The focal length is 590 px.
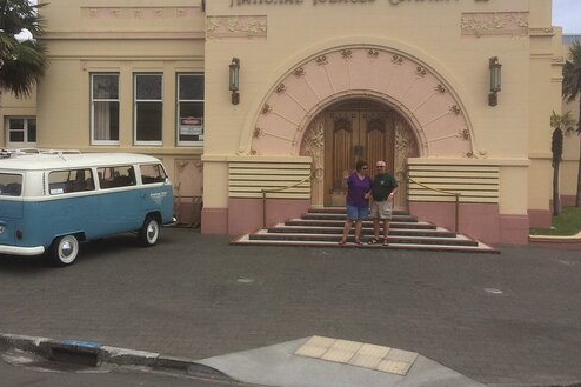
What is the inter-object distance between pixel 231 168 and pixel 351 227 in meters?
3.21

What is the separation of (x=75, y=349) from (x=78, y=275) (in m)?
3.72

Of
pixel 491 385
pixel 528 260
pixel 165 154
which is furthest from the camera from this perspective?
pixel 165 154

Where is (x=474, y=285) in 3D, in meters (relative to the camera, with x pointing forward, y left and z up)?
(9.85, -2.98, -1.48)

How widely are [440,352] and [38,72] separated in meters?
13.3

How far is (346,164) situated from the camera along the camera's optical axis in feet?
49.0

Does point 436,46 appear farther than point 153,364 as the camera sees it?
Yes

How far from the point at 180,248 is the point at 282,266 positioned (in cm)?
276

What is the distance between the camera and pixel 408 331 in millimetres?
7373

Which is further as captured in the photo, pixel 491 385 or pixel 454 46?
pixel 454 46

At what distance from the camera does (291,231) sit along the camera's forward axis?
1378cm

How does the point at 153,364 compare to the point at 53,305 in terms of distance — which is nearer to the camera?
the point at 153,364

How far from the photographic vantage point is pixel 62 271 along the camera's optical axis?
33.9 ft

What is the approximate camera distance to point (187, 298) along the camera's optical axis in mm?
8614

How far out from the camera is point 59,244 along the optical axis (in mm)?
10447

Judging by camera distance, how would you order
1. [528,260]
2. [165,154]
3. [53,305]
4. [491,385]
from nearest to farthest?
[491,385], [53,305], [528,260], [165,154]

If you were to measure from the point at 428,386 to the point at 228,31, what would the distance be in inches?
424

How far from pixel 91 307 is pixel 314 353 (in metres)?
3.40

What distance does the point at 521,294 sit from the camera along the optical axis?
9372 mm

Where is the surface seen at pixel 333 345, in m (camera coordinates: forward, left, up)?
(6.77, -0.48, -1.70)

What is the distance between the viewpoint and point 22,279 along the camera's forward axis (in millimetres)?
9721

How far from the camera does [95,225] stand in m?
11.2

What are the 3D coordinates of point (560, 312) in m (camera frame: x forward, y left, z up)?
(8.48, -3.74, -1.64)
